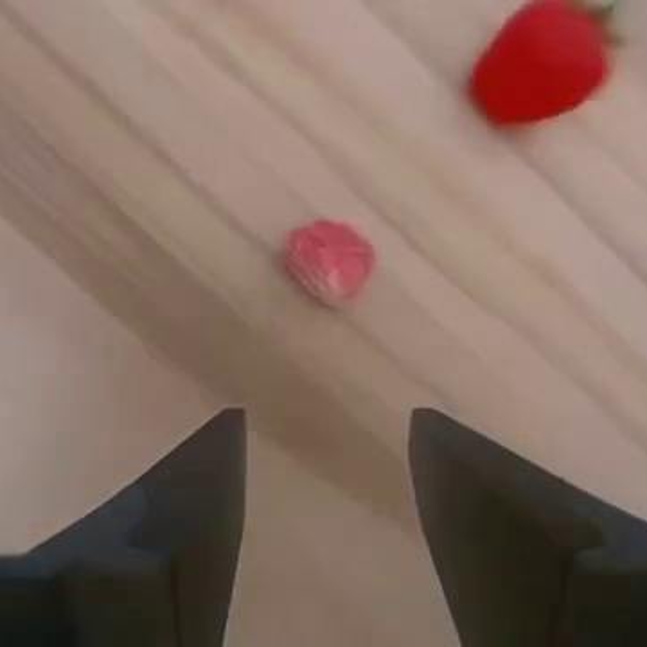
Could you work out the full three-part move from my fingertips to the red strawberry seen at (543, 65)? 7.8 cm to the right, 7.0 cm up, 12.0 cm forward
